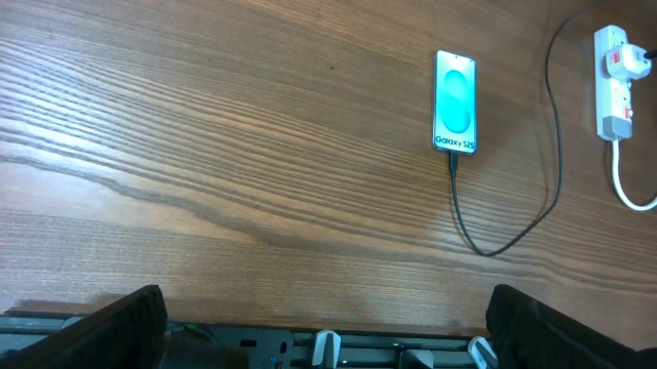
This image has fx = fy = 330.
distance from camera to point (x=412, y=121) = 443 mm
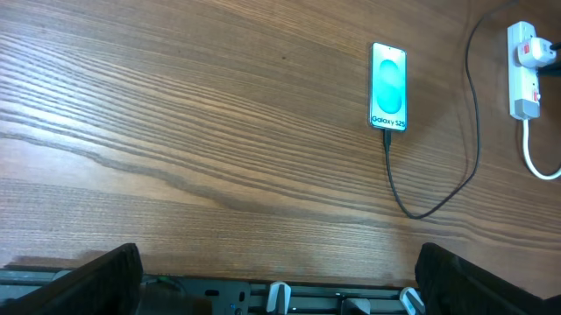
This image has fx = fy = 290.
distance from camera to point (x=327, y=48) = 441 mm
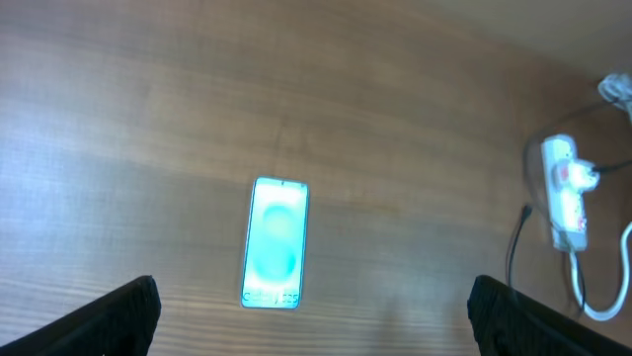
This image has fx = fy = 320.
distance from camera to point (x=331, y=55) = 479 mm
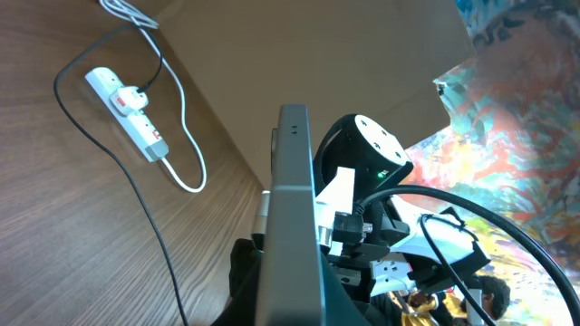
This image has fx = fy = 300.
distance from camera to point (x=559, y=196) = 2338 mm
